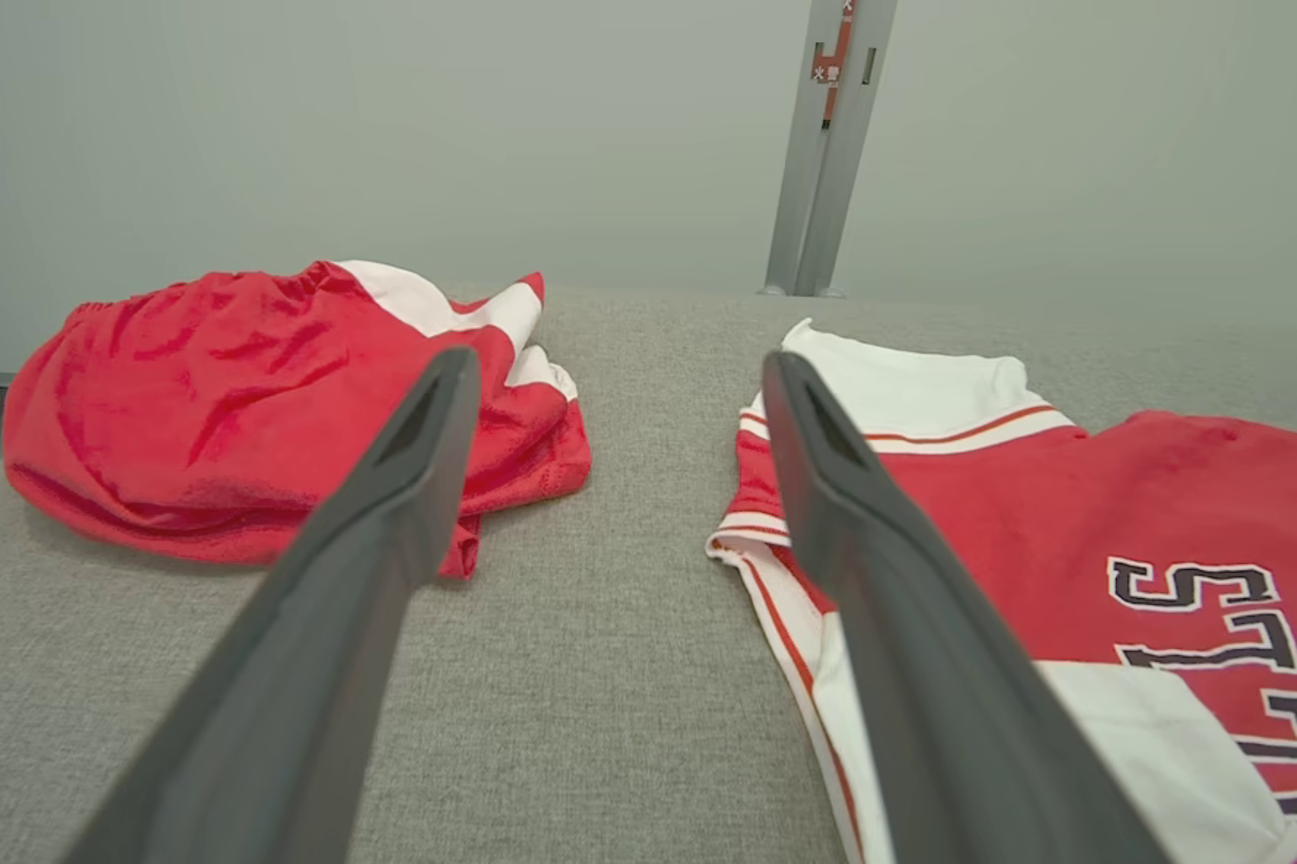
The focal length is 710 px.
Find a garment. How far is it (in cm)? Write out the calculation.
Location: (205, 399)
Edge pixels: (8, 395), (584, 430)
Size in the image = √((584 − 8)² + (430 − 395)²) = 577 px
Real size ≈ 26.3 cm
Depth = focal length × real size ÷ size in the image = 710 × 26.3 ÷ 577 = 32.4 cm
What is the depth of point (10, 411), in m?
0.309
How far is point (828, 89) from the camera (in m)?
0.709
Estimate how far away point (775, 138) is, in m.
0.729
